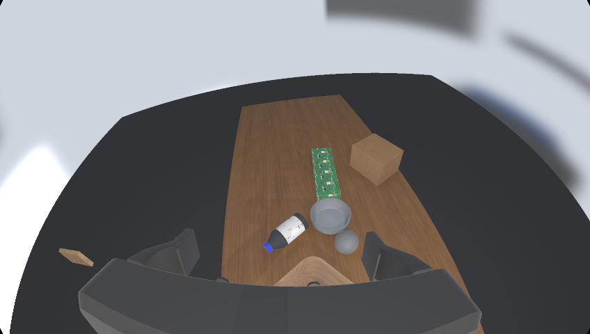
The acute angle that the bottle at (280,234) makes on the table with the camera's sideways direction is 42°.
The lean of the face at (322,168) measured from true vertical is 90°.
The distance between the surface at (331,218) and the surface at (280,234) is 7 inches.
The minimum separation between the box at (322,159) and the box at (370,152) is 3 inches.
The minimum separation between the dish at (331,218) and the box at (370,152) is 7 inches.
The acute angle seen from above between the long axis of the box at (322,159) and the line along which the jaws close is 89°.
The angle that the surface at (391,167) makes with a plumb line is 0°.
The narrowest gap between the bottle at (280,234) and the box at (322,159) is 4 inches.
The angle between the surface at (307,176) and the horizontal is 0°.
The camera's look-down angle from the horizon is 41°.
